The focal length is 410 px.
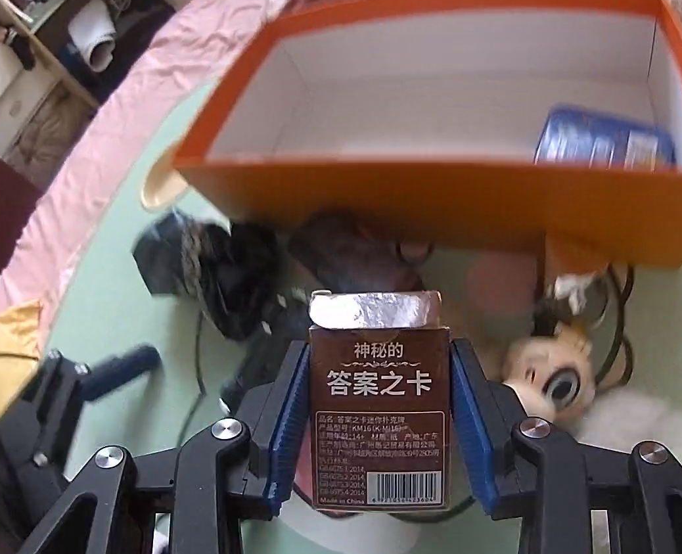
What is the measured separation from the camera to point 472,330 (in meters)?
0.163

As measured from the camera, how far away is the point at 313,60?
24.7cm

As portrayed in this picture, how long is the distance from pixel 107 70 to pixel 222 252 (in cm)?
172.3

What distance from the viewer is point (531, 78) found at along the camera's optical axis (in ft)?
0.650

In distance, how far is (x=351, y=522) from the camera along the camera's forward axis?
0.147 metres

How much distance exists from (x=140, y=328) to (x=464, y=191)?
21.6 cm

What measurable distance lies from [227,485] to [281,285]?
14.4cm

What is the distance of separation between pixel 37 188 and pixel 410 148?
1834mm

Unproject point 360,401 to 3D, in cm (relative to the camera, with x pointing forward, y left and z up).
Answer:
(10.4, -0.5, -3.3)

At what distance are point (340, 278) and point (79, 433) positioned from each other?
9.15 inches

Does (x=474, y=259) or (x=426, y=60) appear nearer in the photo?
(x=474, y=259)

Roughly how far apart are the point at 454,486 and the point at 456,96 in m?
0.204

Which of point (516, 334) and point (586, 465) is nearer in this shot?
point (586, 465)

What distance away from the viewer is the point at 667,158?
127mm

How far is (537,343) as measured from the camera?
120mm

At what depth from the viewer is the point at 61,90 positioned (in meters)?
1.463

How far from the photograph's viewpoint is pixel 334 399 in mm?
105

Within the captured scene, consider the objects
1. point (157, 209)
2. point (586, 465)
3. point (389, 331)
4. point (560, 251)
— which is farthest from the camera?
point (157, 209)

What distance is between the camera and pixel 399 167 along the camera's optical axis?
130 millimetres

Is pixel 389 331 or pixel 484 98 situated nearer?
pixel 389 331

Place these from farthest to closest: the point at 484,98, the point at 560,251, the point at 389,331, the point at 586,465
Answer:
the point at 484,98, the point at 560,251, the point at 389,331, the point at 586,465

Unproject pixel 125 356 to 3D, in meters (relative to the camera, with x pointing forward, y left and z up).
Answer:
(0.208, 0.124, -0.047)

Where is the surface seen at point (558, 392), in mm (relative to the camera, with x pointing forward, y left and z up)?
(110, -66, -37)
